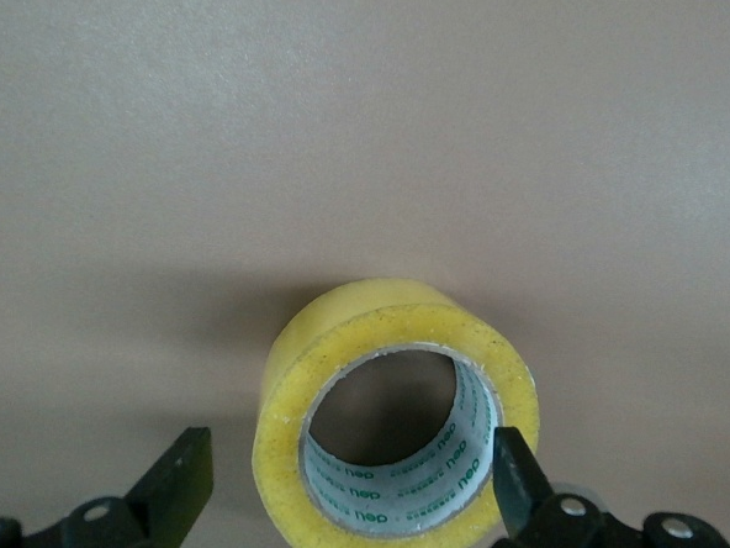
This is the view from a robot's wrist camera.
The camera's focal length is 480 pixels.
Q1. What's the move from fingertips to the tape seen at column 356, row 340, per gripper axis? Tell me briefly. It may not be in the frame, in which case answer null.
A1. Should be 0.1 inches to the right, 1.4 inches up and 0.0 inches back.

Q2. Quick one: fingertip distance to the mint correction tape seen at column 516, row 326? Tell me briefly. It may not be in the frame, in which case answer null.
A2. null

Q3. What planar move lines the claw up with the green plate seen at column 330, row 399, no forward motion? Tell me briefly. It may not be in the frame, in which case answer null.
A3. null

